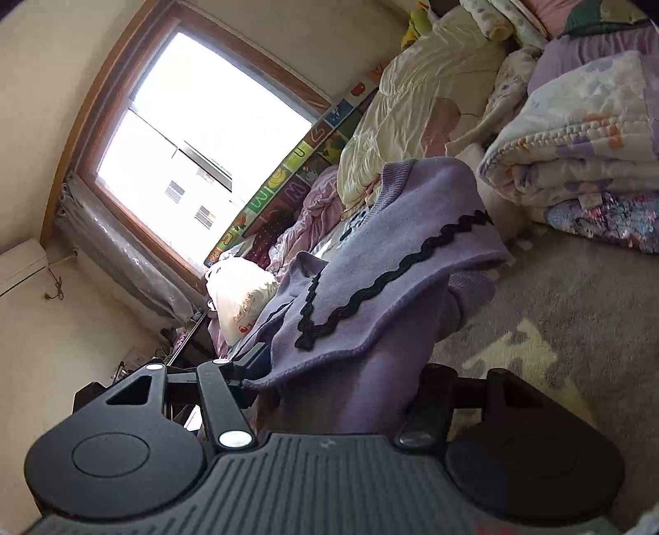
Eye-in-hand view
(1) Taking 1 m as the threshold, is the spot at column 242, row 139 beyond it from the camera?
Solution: yes
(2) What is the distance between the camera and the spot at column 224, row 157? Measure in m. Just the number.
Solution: 1.8
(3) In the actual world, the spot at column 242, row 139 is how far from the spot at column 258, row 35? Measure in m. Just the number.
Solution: 0.7
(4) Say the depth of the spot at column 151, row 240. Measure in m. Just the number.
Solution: 2.0
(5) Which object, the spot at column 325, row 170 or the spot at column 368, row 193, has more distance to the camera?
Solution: spot at column 325, row 170
